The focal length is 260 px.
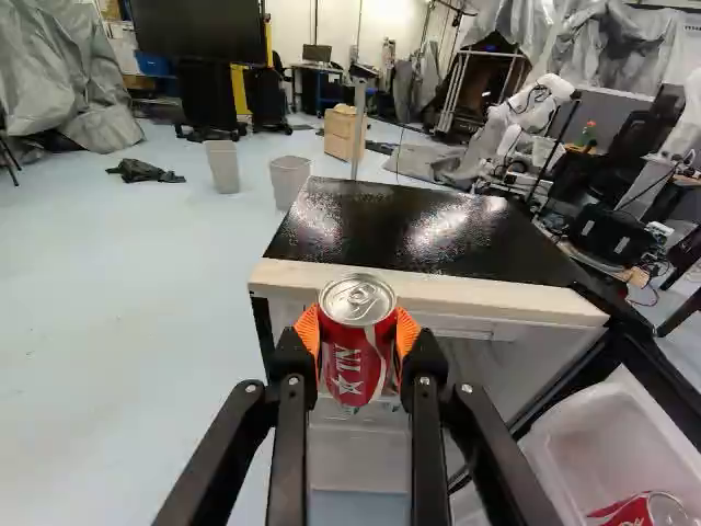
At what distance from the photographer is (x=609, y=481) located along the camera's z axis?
0.29 metres

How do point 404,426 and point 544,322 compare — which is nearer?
point 544,322

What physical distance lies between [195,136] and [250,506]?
13.936ft

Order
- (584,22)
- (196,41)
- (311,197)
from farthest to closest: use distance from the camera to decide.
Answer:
1. (196,41)
2. (584,22)
3. (311,197)

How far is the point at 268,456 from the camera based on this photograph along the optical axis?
2.711ft

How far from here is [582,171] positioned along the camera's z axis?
7.434ft

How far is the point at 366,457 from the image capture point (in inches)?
28.12

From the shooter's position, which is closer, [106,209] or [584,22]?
[106,209]

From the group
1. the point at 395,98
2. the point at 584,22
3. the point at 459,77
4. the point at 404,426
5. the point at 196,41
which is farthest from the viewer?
the point at 395,98

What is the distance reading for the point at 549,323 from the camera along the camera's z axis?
0.32 meters

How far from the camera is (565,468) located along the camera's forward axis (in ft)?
1.07

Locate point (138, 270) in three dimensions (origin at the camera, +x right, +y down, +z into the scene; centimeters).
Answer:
(-122.4, -2.6, 143.8)

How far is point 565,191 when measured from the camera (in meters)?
2.49

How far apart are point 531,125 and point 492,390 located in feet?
7.59

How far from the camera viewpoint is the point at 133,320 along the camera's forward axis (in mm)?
1169

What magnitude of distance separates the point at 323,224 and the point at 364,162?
11.569 ft

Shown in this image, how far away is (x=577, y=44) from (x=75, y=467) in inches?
180.51

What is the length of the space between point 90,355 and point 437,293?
1383 mm

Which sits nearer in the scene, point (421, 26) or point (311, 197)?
point (311, 197)

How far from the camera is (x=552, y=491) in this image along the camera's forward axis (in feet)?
1.00

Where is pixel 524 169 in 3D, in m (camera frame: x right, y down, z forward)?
(1.338, -0.859, 2.114)

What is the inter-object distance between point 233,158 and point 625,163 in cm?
304.5

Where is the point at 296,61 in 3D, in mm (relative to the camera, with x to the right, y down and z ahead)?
(-1461, -4904, 5969)
